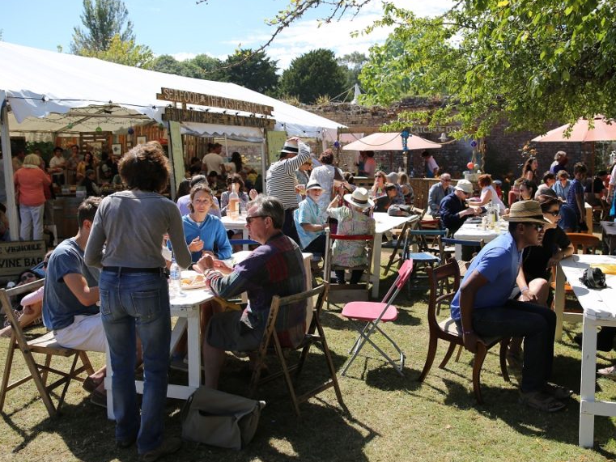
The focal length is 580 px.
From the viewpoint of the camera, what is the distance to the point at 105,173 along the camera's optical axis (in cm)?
1433

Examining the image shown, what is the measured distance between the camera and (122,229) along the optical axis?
292cm

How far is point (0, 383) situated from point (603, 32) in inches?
218

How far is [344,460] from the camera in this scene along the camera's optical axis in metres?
3.16

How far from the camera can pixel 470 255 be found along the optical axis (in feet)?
22.5

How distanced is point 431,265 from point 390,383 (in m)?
3.42

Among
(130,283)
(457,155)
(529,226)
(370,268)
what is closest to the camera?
(130,283)

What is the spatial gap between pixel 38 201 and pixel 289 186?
4.17 meters

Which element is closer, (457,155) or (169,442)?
(169,442)

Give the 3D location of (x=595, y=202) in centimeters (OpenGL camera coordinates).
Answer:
(627, 61, -1222)

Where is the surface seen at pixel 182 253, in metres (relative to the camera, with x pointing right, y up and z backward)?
(-0.65, -0.12, -3.07)

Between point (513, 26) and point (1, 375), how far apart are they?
592 cm

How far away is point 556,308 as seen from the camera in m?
4.89

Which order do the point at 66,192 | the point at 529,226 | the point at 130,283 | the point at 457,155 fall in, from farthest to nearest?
the point at 457,155 > the point at 66,192 > the point at 529,226 > the point at 130,283

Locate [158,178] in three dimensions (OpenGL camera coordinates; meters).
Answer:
(-0.76, 0.27, -3.01)

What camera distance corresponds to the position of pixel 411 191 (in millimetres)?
10755

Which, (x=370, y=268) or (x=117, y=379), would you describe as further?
(x=370, y=268)

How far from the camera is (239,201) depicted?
7738mm

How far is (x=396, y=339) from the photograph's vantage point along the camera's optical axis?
5103 millimetres

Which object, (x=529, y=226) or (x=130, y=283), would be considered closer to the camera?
(x=130, y=283)

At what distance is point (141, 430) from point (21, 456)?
2.40 feet

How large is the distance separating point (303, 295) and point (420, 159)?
18.7m

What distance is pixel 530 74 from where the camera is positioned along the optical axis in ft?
22.4
